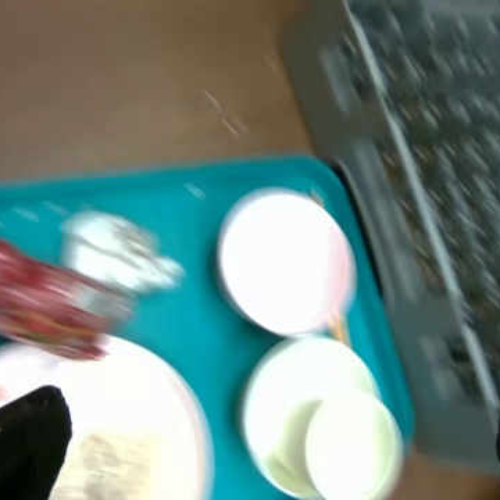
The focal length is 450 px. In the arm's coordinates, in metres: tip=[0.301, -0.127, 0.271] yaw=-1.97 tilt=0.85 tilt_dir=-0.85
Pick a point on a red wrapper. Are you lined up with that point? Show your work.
Red wrapper: at (40, 304)
Where the gripper would land if it went straight down: (112, 390)
Offset right in the picture ~ -0.055 m
Offset up in the picture ~ 0.056 m
Picture right, in the arm's axes = (cos(yaw), sin(yaw)) = (cos(-1.97), sin(-1.97)) = (-0.389, -0.921)
Picture up, in the arm's axes = (-sin(yaw), cos(yaw)) = (0.921, -0.389)
Move = offset right * picture right + offset up * picture up = -0.055 * (-0.389, -0.921) + 0.056 * (0.921, -0.389) = (0.073, 0.029) m
New position = tip + move = (0.301, -0.127) + (0.073, 0.029) = (0.374, -0.098) m
Length of the move = sqrt(0.073**2 + 0.029**2) = 0.079 m
Lined up (within 0.02 m)? 0.079 >= 0.02, so no
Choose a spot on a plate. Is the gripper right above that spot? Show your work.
Plate: at (136, 411)
Where the gripper would land if it went straight down: (112, 390)
Offset right in the picture ~ 0.018 m
Offset up in the picture ~ -0.015 m
Picture right, in the arm's axes = (cos(yaw), sin(yaw)) = (cos(-1.97), sin(-1.97)) = (-0.389, -0.921)
Picture up, in the arm's axes = (-sin(yaw), cos(yaw)) = (0.921, -0.389)
Move = offset right * picture right + offset up * picture up = 0.018 * (-0.389, -0.921) + (-0.015) * (0.921, -0.389) = (-0.021, -0.011) m
New position = tip + move = (0.301, -0.127) + (-0.021, -0.011) = (0.280, -0.138) m
Length of the move = sqrt((-0.021)**2 + (-0.011)**2) = 0.024 m
Lined up (within 0.02 m)? 0.024 >= 0.02, so no
